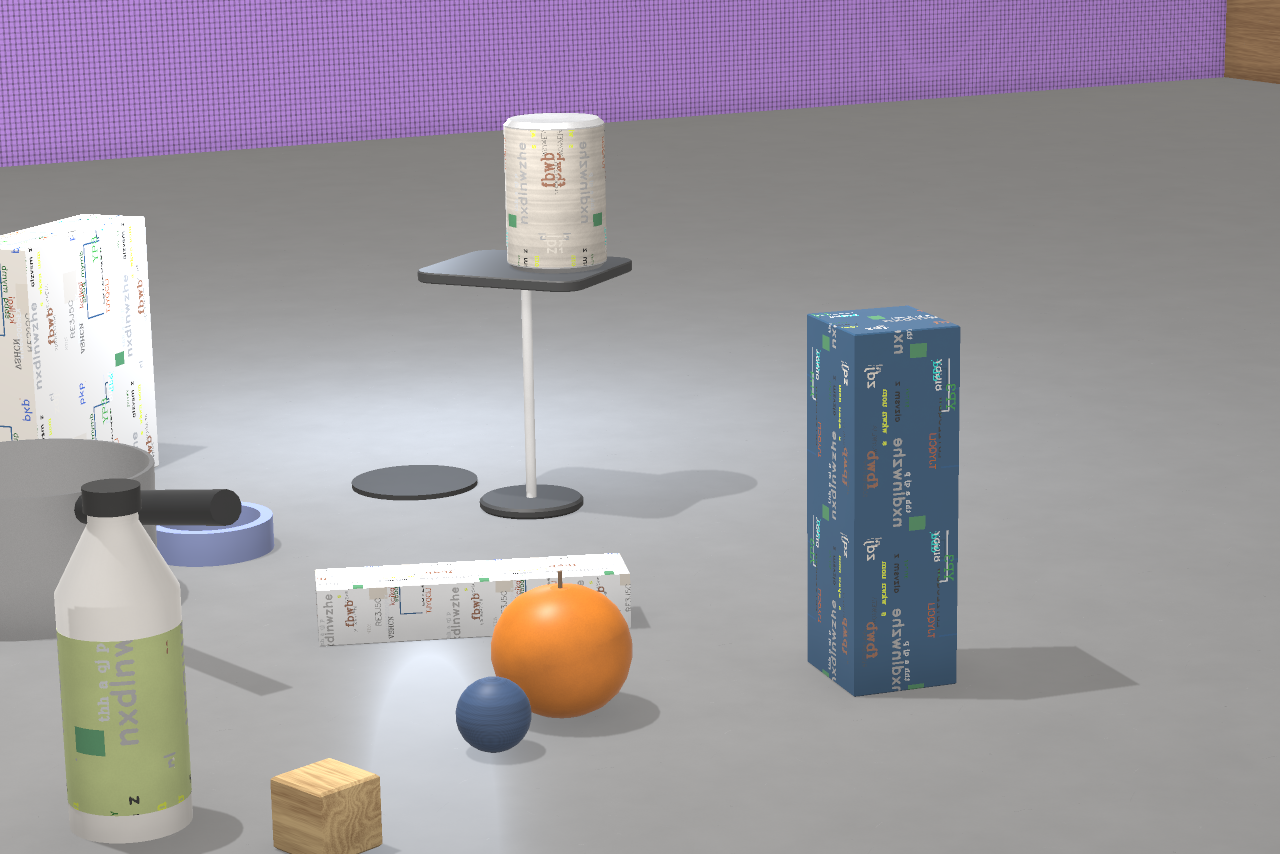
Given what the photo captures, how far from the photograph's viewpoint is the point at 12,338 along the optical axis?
6.606 feet

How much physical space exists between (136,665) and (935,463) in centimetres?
49.1

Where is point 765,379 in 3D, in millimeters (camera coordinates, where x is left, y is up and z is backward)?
(-116, 44, -2483)

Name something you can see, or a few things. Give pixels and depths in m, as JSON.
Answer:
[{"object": "box", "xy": [77, 333], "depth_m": 2.066}, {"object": "bottle", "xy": [122, 677], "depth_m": 1.370}]

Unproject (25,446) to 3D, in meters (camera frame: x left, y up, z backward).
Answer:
(0.428, -0.014, -1.870)

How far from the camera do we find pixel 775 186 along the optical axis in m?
3.73

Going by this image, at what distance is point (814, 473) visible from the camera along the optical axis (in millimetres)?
1625

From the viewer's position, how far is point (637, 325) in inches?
108.26

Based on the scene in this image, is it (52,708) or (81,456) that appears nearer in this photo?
(52,708)

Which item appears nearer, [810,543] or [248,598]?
[810,543]

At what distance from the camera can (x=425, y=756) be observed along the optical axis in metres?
1.51

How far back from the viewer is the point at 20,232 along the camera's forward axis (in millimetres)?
2073

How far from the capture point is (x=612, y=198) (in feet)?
11.94

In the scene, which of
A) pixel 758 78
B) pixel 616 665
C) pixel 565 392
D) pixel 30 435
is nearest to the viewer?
pixel 616 665

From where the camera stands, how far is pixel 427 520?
6.595ft

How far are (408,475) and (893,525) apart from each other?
64.1cm

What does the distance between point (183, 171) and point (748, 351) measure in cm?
161.0

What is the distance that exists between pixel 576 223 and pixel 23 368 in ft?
1.42
